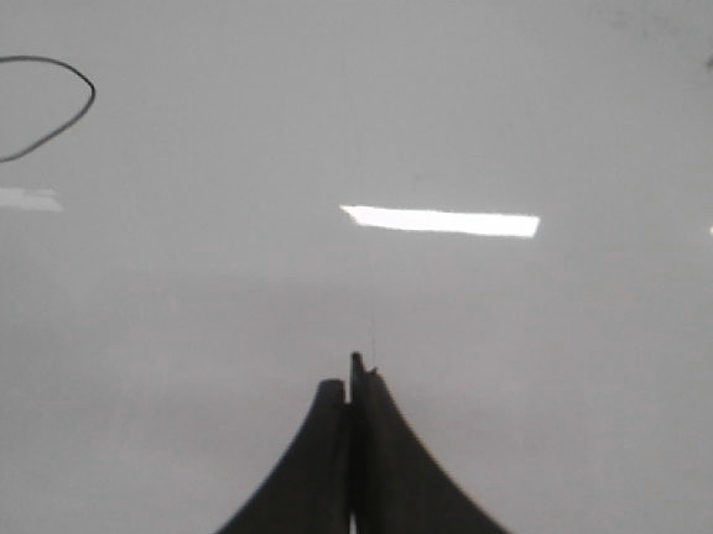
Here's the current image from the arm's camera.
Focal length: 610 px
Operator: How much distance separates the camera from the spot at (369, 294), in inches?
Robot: ~13.0 in.
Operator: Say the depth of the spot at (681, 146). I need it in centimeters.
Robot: ~32.5 cm.
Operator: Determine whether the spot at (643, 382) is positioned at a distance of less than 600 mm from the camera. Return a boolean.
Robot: True
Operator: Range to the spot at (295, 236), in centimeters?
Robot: ~33.1 cm.
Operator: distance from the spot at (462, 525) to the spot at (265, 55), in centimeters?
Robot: ~30.7 cm.
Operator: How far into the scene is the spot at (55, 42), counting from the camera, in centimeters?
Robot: ~33.5 cm.
